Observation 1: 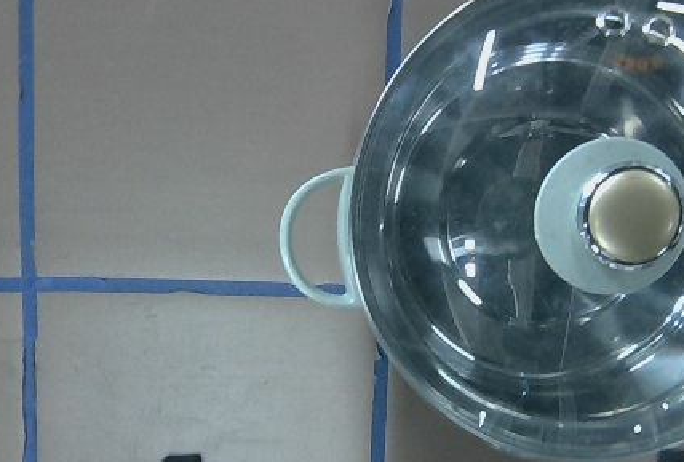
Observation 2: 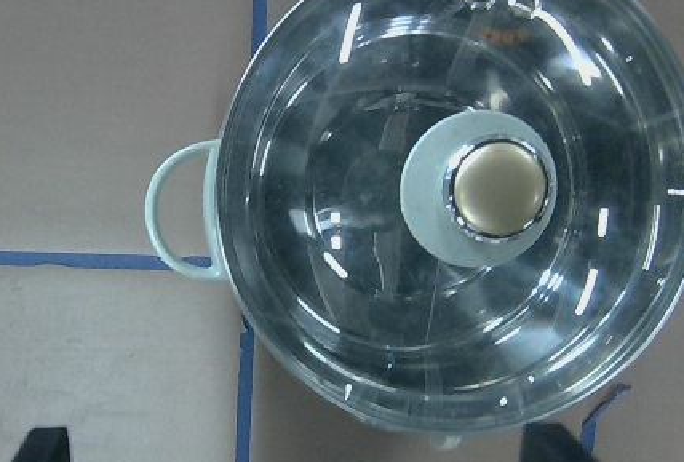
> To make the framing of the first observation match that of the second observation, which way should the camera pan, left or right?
right
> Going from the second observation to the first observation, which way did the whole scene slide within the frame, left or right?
right
